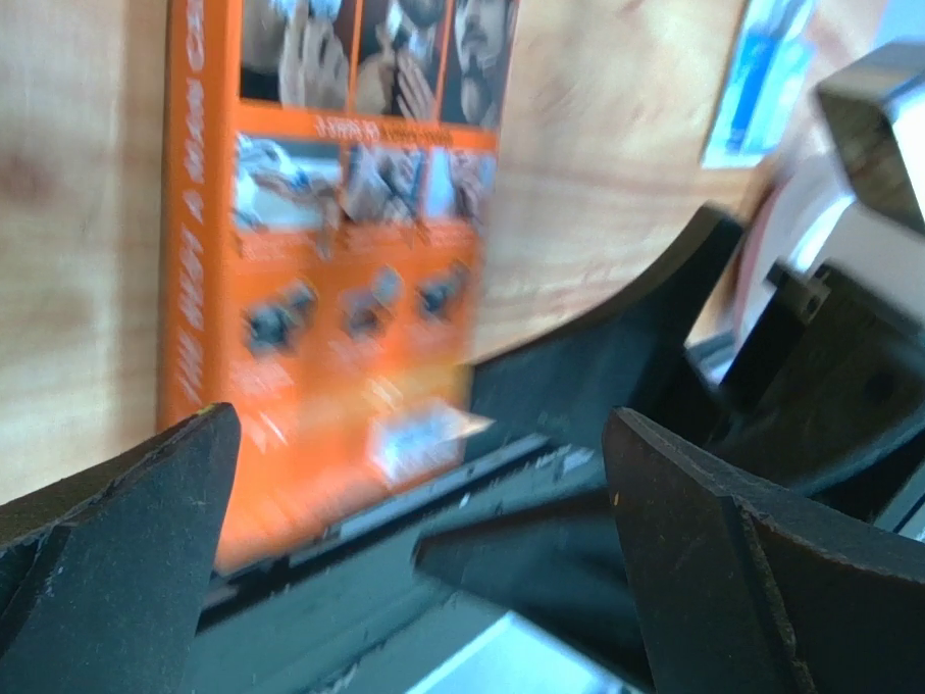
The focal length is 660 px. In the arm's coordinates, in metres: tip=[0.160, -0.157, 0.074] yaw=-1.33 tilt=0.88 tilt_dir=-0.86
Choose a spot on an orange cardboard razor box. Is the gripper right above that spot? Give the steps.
Orange cardboard razor box: pixel (339, 54)
Going straight down, the gripper lands at: (297, 345)
Gap right in the picture ≈ 0.026 m
Gap up in the picture ≈ 0.069 m
Picture right, in the arm's axes = (cos(yaw), sin(yaw)) = (cos(-1.33), sin(-1.33)) = (0.238, -0.971)
Picture up, in the arm's axes = (-sin(yaw), cos(yaw)) = (0.971, 0.238)
Move = gap right × picture right + gap up × picture up = 0.026 × (0.238, -0.971) + 0.069 × (0.971, 0.238) = (0.073, -0.009) m
New position = tip + move = (0.160, -0.157) + (0.073, -0.009) = (0.233, -0.166) m
Distance to move = √(0.073² + (-0.009)²) = 0.074 m
Lined up (within 0.02 m)? 0.074 ≥ 0.02, so no
